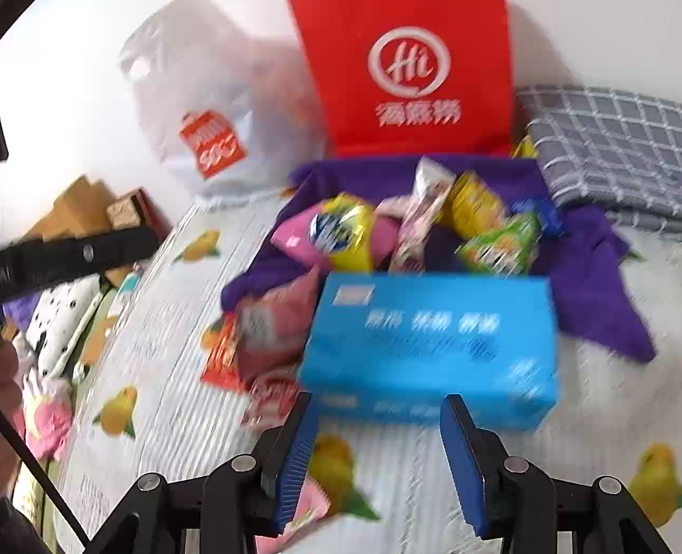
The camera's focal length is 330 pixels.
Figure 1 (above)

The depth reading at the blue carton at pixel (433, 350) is 17 centimeters.
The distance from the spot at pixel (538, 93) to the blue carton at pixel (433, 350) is 41 centimeters.
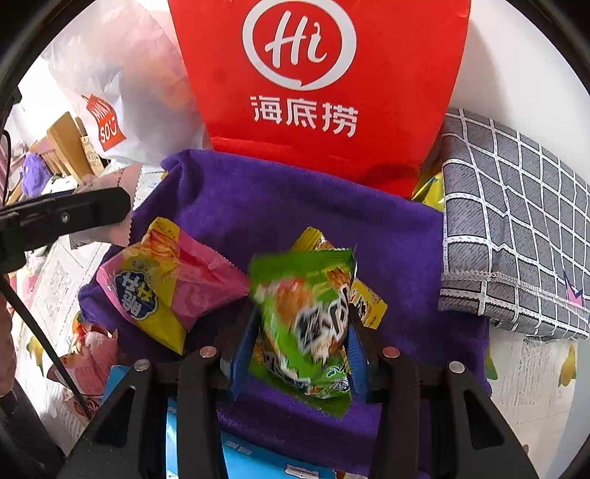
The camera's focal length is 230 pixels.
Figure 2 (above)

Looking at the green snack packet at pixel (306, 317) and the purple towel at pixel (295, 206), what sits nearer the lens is the green snack packet.
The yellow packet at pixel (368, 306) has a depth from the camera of 16 centimeters.
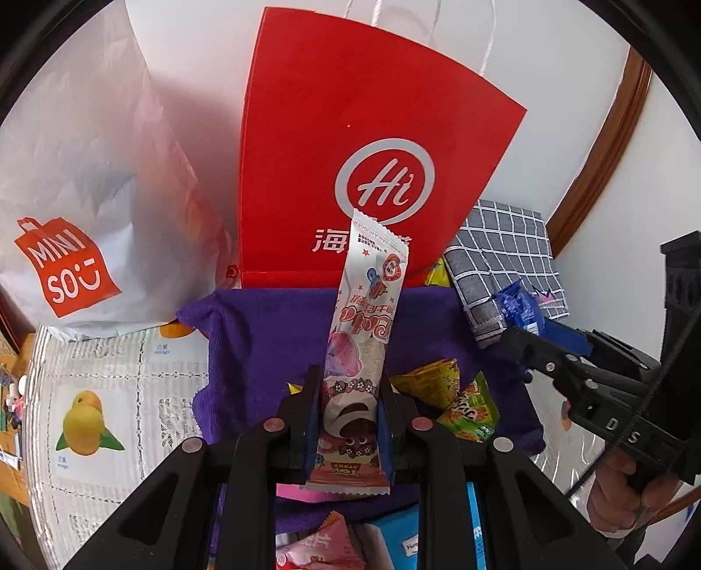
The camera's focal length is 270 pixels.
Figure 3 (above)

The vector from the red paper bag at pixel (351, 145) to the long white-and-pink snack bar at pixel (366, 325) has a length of 13 centimeters.
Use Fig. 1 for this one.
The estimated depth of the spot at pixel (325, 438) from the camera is 21 centimeters.
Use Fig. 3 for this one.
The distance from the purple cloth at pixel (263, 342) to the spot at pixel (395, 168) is 20 centimeters.
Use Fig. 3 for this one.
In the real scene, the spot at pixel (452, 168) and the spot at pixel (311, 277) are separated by 17 centimeters, point to point.
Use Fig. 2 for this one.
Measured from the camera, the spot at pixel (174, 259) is 14 centimeters away.
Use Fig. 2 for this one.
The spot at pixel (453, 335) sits 14 centimeters from the camera.
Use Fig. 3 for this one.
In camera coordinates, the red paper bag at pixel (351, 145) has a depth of 16 centimeters.
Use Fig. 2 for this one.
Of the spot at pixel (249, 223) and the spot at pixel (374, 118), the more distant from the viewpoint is the spot at pixel (249, 223).
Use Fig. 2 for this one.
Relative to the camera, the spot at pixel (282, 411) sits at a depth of 13 centimeters.
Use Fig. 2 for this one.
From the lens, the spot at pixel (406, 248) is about 19 centimeters away.
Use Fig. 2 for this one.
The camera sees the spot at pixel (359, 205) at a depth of 20 centimeters.
